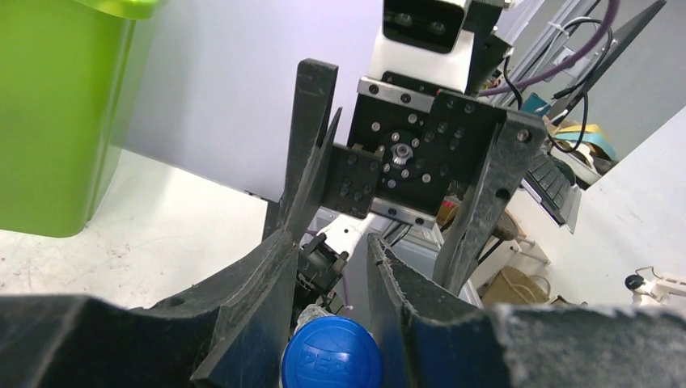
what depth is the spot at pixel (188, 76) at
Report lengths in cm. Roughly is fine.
70 centimetres

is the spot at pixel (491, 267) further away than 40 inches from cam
yes

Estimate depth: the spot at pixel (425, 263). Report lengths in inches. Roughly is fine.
38 inches

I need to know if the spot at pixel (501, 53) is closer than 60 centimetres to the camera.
yes

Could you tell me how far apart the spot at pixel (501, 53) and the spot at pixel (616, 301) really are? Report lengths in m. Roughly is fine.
2.27 metres

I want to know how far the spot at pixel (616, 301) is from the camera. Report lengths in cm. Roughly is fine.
190 centimetres

